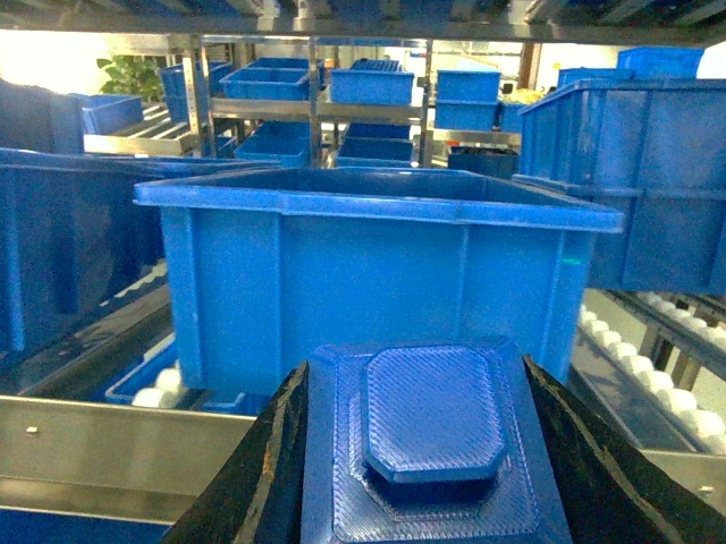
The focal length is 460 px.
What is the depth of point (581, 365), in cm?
43.5
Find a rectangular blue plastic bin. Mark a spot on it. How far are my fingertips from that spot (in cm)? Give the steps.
Where the fingertips would meet: pixel (412, 386), depth ≈ 10.0 cm
Rectangular blue plastic bin: pixel (290, 261), depth ≈ 33.0 cm
Forward = object depth − fingertip depth = 33.0 − 10.0 = 23.0 cm
Right of the fingertips ≈ -6.7 cm
Down from the fingertips ≈ -3.8 cm
Straight-line distance = √(forward² + right² + down²) = √(23.0² + (-6.7)² + (-3.8)²) = 24.3 cm
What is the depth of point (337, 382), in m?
0.079
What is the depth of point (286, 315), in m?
0.344
